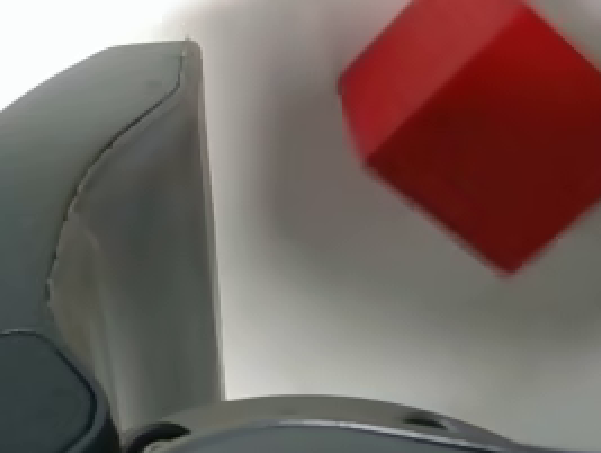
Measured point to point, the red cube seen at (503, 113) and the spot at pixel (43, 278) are 4.0 inches apart.
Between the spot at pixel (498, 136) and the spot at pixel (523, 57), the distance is 0.6 inches.
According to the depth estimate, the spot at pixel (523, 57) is 6.1 inches from the camera.
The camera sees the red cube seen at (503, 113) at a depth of 6.3 inches.
